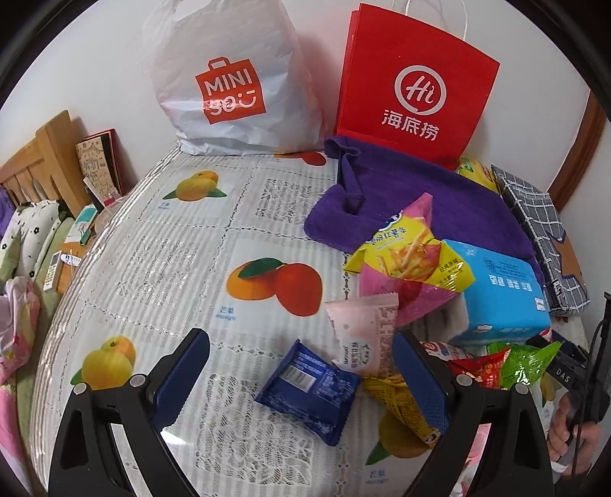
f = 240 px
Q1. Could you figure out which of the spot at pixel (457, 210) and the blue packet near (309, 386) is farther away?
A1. Of the pair the spot at pixel (457, 210) and the blue packet near (309, 386), the one farther out is the spot at pixel (457, 210).

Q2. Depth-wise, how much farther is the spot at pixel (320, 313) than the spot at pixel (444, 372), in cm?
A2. The depth gap between the spot at pixel (444, 372) and the farther spot at pixel (320, 313) is 11.9 cm.

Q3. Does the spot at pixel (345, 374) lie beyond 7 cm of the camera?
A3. yes

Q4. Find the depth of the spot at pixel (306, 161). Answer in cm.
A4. Seen from the camera, the spot at pixel (306, 161) lies at a depth of 33.3 cm.

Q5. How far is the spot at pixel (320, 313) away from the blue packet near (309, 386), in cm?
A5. The distance from the spot at pixel (320, 313) to the blue packet near (309, 386) is 6.5 cm.

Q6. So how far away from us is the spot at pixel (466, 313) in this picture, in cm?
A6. The distance between the lens and the spot at pixel (466, 313) is 13.7 cm.

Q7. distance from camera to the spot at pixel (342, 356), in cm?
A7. Relative to the camera, the spot at pixel (342, 356) sits at a depth of 14.8 cm.

